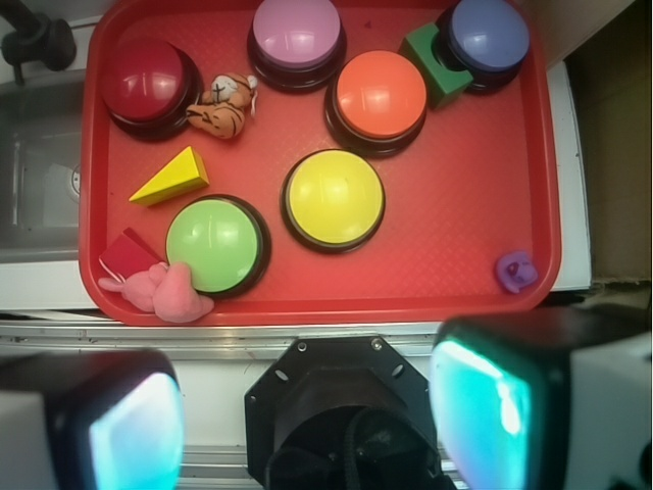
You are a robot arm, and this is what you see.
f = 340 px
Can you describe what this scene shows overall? A red tray holds round coloured buttons with black bases, along with some blocks and small soft toys. It sits next to a sink with a dark fixture at the left. Parts of a gripper with glowing blue-green surfaces show along the bottom of the photo.
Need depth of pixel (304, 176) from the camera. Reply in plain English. About 25.6 cm from the camera.
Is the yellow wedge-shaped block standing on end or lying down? The yellow wedge-shaped block is lying down on the tray.
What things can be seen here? Red tray, coloured buttons, toy blocks, tiger toy, pink soft toy, small purple object, sink, gripper parts
